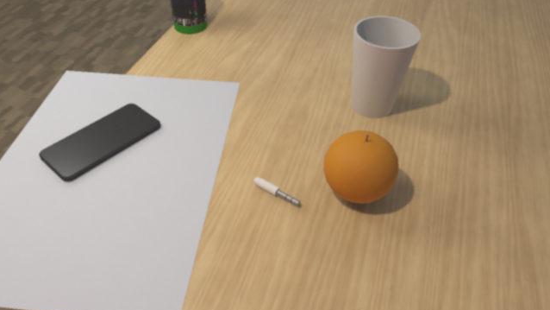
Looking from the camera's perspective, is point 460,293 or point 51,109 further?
point 51,109

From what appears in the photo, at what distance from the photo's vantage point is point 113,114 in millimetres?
614

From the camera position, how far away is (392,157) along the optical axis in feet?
1.599

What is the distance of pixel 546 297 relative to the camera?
17.52 inches

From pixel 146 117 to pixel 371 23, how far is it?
32.0cm

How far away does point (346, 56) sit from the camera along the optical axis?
2.448 feet

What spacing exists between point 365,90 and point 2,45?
1900mm

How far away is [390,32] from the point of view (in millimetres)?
612

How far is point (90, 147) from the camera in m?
0.567

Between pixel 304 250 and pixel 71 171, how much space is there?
288mm

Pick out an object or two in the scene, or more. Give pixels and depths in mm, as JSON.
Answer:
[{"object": "cup", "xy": [380, 63], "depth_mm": 564}, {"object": "plug", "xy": [275, 190], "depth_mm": 522}, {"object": "phone", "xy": [98, 142], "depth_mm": 574}]

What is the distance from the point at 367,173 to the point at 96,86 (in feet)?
1.395

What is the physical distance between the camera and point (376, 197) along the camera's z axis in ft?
1.615

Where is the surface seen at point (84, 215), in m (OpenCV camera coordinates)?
(-0.208, 0.066, 0.500)

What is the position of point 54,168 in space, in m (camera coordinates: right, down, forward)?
(-0.260, 0.016, 0.539)

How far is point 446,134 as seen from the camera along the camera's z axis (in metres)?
0.614
